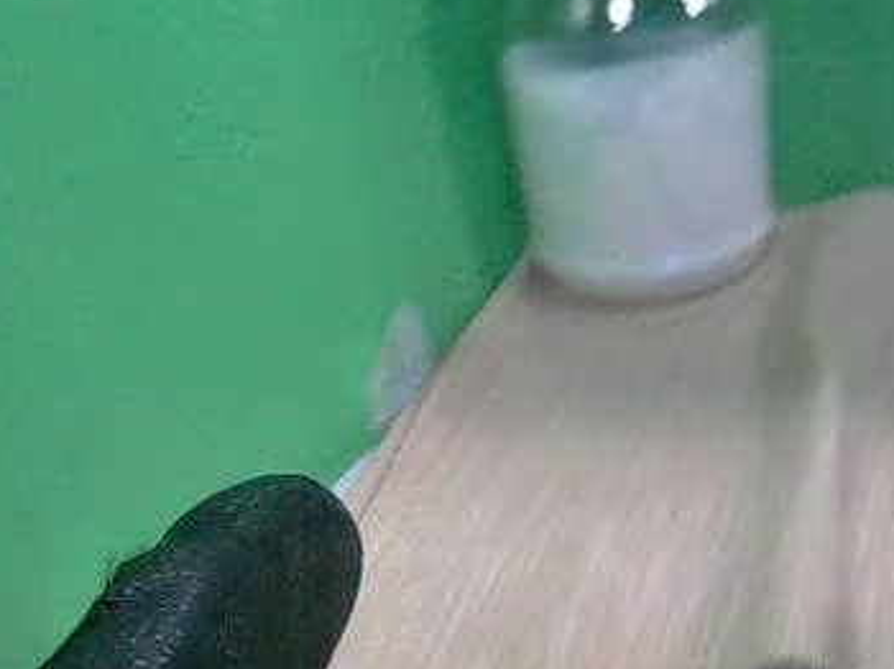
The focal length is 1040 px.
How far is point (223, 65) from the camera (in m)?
0.299
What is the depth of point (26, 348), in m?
0.243
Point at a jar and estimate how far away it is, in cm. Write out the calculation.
Location: (632, 65)
Edge pixels: (507, 97), (765, 60)
Span in pixels = sqrt((765 - 507)**2 + (97 - 60)**2) = 261 px
True span ~ 10.7 cm
Depth = focal length * true span / span in pixels = 1040 * 10.7 / 261 = 42.6 cm
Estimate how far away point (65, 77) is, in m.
0.250
